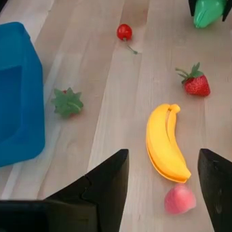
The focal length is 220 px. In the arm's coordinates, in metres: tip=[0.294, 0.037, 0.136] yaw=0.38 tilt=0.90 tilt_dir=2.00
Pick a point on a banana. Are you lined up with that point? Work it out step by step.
Banana: at (165, 142)
Spot straight below the gripper: (164, 207)
Offset right in the picture ~ 0.004 m
Offset up in the picture ~ 0.063 m
Picture right, in the arm's axes = (cos(yaw), sin(yaw)) = (cos(0.38), sin(0.38)) = (0.929, 0.371)
Picture up, in the arm's axes = (-sin(yaw), cos(yaw)) = (-0.371, 0.929)
Move = offset right * picture right + offset up * picture up = 0.004 * (0.929, 0.371) + 0.063 * (-0.371, 0.929) = (-0.020, 0.060) m
Goal = tip + move = (0.294, 0.037) + (-0.020, 0.060) = (0.274, 0.097) m
Length of the move = sqrt((-0.020)**2 + 0.060**2) = 0.063 m
Lined up (within 0.02 m)? 0.063 >= 0.02, so no
